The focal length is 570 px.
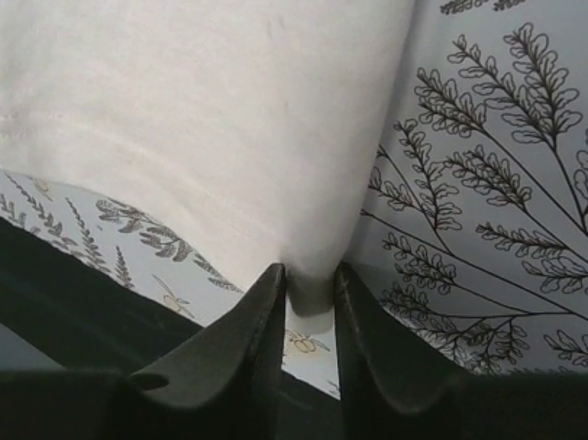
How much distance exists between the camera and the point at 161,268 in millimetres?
211

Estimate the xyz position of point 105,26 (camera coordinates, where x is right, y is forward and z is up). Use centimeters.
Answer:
(-4.7, 14.0, 4.8)

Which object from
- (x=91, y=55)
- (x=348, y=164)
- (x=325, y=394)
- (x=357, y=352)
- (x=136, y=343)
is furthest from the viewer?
(x=136, y=343)

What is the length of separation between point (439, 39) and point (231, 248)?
8.5 centimetres

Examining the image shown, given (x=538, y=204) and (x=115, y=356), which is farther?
(x=115, y=356)

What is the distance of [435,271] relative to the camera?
0.430 feet

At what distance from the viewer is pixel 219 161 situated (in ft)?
0.478

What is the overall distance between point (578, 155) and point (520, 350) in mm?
53

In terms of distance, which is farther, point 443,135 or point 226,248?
point 226,248

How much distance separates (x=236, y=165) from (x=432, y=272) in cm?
5.4

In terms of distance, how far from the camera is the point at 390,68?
0.104 meters

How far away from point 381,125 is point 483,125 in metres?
0.020

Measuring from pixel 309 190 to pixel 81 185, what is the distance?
0.287 feet

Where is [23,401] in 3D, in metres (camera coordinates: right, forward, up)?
(-0.016, 0.034, -0.011)

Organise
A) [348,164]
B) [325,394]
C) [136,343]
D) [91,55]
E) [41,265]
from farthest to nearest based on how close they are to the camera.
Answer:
[41,265], [136,343], [325,394], [91,55], [348,164]

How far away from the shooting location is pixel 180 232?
0.568ft

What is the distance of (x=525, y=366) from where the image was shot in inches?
5.16

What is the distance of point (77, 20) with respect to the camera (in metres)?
0.142

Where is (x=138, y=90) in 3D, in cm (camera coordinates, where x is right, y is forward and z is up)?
(-4.0, 14.7, 3.4)

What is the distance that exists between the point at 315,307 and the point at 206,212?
4.0 cm

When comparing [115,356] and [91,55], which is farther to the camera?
[115,356]

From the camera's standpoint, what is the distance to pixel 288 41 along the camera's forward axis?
0.366 feet

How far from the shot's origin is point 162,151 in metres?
0.156
